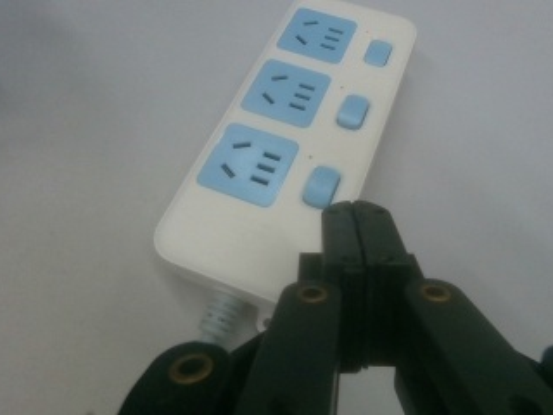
With fingers that open to 3 cm, is the blue switch seen at (324,180) too wide for the gripper to close around it? Return a boolean. -> false
how far and which way, in camera directions (left/right, up/down, forward/back), is the blue switch seen at (324,180) from the white power strip seen at (282,165)? Report lengths in centimetres. Positive means right and down and forward. -> [1.8, 0.7, -0.4]
